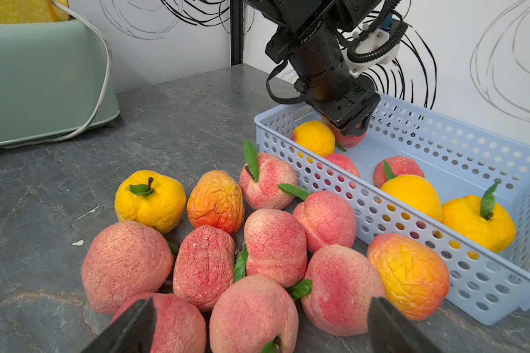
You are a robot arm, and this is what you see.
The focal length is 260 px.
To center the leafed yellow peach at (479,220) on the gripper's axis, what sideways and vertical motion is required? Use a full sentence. The alignment correction needed for the leafed yellow peach at (479,220) in the gripper frame is 23.1cm to the right and 8.4cm down.
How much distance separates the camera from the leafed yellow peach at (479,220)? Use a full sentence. The camera is separated from the leafed yellow peach at (479,220) by 27.2cm.
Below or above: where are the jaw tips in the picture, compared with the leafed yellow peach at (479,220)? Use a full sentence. In the picture, the jaw tips are below the leafed yellow peach at (479,220).
